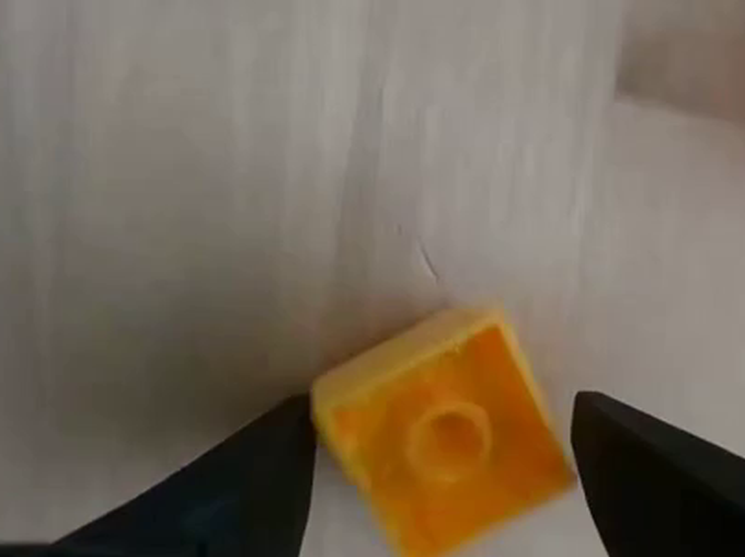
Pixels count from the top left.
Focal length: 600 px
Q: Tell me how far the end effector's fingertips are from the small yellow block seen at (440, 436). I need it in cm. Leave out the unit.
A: 1.3
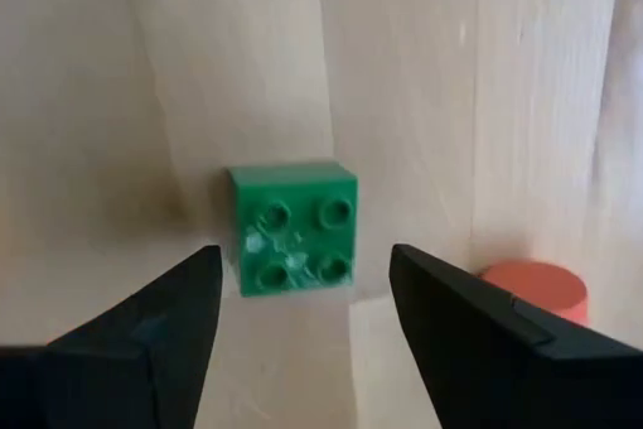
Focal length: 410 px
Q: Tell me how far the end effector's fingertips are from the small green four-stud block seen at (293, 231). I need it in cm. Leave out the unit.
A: 1.2
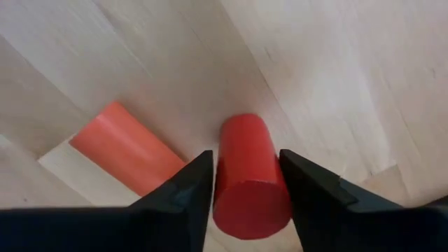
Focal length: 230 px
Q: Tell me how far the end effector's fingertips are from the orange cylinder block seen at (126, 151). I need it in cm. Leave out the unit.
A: 5.8
